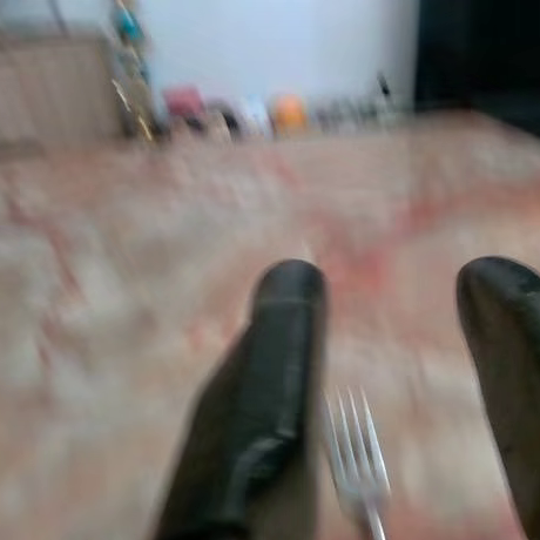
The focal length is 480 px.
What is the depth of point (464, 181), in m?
0.622
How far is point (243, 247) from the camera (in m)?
0.460
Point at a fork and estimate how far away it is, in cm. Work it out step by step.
Location: (355, 464)
Opposite edges: (333, 484), (386, 472)
Span in pixels = sqrt((386 - 333)^2 + (484 - 472)^2) = 54 px
Actual span ≈ 2.6 cm
Depth = focal length * actual span / span in pixels = 480 * 2.6 / 54 = 23.1 cm
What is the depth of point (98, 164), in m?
0.806
